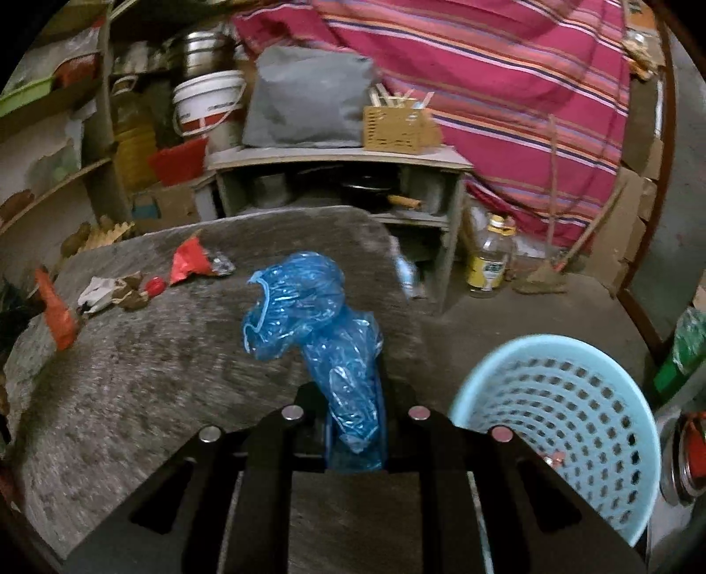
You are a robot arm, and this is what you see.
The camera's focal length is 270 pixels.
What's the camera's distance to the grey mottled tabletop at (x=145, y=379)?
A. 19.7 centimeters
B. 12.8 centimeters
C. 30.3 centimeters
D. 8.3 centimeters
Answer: A
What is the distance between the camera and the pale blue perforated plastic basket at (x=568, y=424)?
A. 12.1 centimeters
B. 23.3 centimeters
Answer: B
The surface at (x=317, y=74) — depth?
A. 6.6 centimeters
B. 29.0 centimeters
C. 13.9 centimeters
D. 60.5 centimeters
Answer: D
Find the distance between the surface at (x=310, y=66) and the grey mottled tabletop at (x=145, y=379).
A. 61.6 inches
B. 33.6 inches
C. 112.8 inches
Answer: B
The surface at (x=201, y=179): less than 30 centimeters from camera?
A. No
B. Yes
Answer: A
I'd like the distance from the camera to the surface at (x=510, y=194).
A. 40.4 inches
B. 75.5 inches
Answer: A
